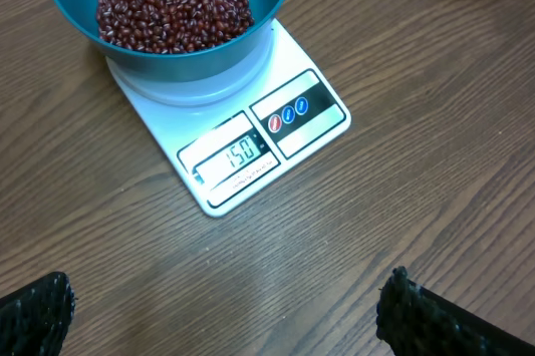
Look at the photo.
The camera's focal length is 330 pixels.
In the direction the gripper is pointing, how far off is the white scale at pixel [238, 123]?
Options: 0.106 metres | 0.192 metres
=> 0.192 metres
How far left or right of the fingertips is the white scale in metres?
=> Right: 0.005 metres.
